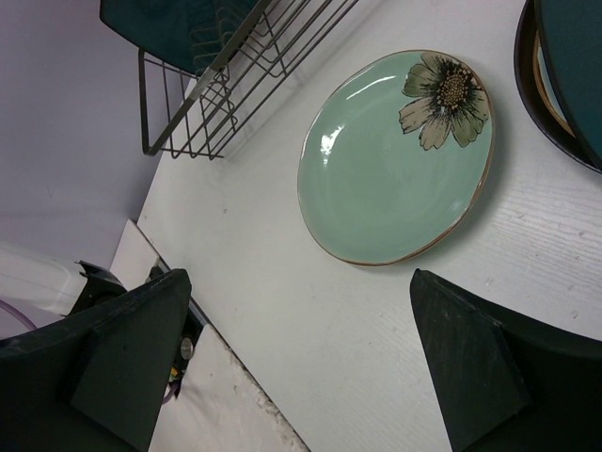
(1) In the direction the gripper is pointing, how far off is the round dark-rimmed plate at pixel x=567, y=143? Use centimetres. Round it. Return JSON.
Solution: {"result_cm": 10}
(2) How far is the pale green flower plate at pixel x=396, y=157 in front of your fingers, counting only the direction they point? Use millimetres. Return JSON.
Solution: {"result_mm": 185}
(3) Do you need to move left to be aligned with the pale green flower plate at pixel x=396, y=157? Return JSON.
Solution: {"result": false}
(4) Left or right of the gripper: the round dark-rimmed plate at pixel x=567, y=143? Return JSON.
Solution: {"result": "right"}
